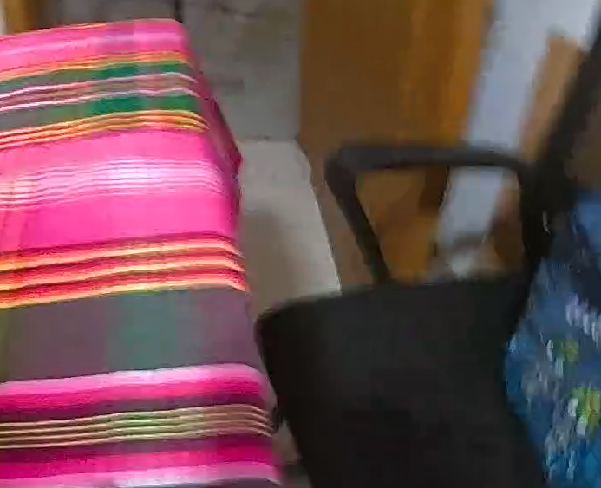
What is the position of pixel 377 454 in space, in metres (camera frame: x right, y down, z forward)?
(0.080, 0.193, 0.479)

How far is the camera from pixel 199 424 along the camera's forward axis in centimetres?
14.6

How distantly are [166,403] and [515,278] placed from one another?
0.659 m

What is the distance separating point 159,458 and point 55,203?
142 millimetres

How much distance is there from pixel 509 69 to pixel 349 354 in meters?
0.629

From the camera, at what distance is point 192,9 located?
1536mm

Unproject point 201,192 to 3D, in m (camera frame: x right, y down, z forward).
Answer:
(-0.044, -0.024, 0.243)

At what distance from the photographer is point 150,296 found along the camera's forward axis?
18.6 centimetres

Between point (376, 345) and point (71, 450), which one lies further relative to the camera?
point (376, 345)

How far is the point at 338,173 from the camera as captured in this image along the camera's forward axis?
1.976 ft

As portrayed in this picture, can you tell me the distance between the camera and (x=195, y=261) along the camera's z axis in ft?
0.671

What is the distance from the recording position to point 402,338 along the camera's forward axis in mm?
594

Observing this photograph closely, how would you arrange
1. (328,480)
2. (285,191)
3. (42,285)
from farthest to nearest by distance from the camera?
1. (285,191)
2. (328,480)
3. (42,285)

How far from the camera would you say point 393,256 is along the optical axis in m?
0.929

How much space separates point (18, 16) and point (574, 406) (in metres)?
1.367

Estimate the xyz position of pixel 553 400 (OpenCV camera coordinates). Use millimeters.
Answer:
(261, 134, 478)

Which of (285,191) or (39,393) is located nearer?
(39,393)

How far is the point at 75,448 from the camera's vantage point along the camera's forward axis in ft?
0.435

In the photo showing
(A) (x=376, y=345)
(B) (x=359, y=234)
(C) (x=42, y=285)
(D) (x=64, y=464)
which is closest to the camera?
(D) (x=64, y=464)

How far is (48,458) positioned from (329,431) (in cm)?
40.4

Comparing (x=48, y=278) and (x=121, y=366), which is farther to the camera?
(x=48, y=278)

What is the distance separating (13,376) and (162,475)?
6.2cm

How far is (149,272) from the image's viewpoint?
0.196 m
